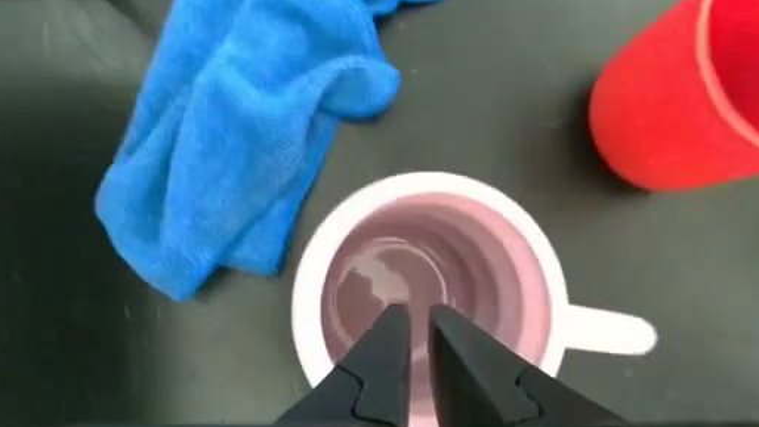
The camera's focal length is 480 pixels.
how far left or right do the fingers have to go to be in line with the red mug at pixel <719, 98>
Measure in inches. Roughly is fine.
Right 5 in
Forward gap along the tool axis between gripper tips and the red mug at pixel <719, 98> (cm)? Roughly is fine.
9 cm
